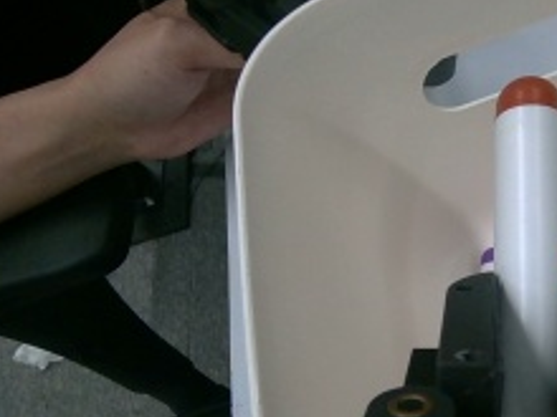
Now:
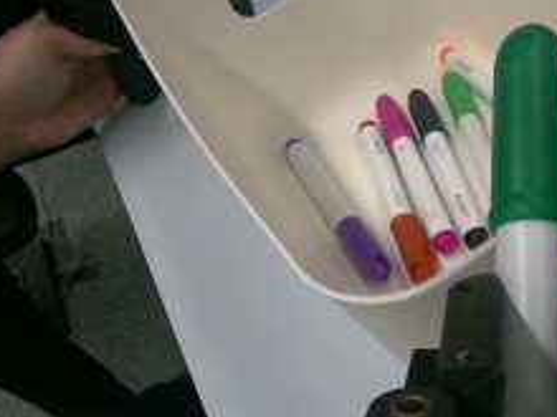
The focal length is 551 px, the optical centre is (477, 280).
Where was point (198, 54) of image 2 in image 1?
[354, 157]
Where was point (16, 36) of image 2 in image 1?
[144, 33]
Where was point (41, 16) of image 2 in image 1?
[182, 8]
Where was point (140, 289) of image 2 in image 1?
hidden
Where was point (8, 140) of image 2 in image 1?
[114, 148]
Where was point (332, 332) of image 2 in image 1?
out of view
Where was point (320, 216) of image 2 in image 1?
hidden
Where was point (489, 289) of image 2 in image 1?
on the gripper
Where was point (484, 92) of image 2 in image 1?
out of view
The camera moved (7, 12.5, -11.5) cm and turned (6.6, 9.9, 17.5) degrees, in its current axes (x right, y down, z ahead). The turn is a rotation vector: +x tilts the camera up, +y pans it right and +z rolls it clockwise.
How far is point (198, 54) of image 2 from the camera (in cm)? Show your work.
Match in image 1: (354, 157)
Lens distortion: small
Corrected for the turn = (354, 157) rotated by (-6.6, -9.9, -17.5) degrees = (229, 275)
Shift in y = 275 - 54 = 221 px
Pixels from centre = 275 - 280 = -5 px
Depth = (focal length × move down - pixels from centre × move ahead) / shift = (551 × 12.5 - (-5) × (-11.5)) / 221 = (6887.5 - 57.5) / 221 = 6830 / 221 = 30.9 cm
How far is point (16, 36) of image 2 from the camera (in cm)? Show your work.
Match in image 1: (144, 33)
Lens distortion: small
Corrected for the turn = (144, 33) rotated by (-6.6, -9.9, -17.5) degrees = (-45, 212)
Shift in y = 212 - 36 = 176 px
Pixels from centre = 212 - 280 = -68 px
Depth = (focal length × move down - pixels from centre × move ahead) / shift = (551 × 12.5 - (-68) × (-11.5)) / 176 = (6887.5 - 782) / 176 = 6105.5 / 176 = 34.7 cm
